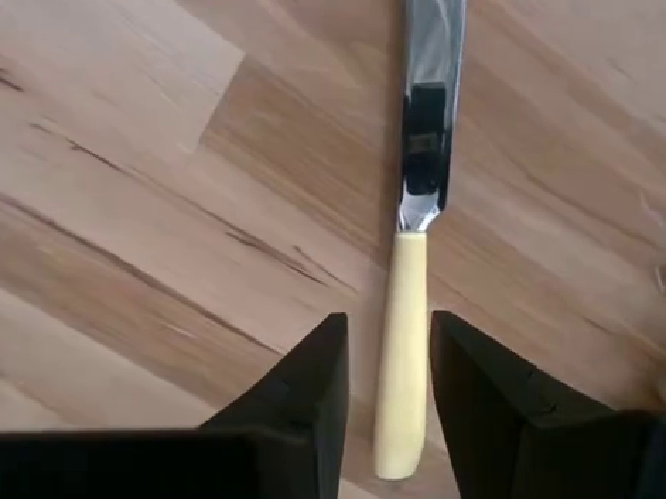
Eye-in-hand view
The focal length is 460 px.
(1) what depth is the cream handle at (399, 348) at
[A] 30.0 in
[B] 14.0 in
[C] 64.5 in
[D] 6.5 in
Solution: D
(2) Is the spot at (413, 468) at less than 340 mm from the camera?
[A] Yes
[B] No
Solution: A
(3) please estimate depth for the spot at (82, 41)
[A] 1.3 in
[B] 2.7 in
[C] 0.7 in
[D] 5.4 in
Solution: D
